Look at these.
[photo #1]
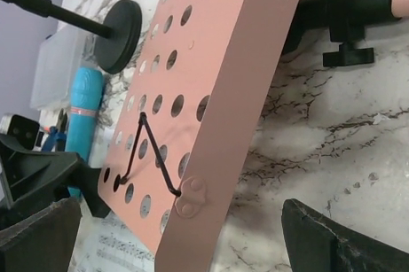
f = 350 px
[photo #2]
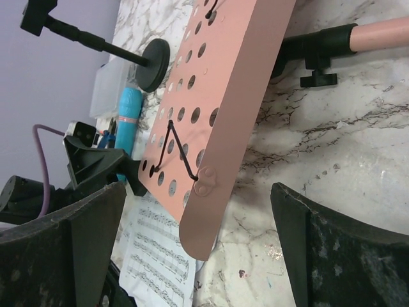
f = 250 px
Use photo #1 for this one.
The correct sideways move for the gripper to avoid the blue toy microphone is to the right.
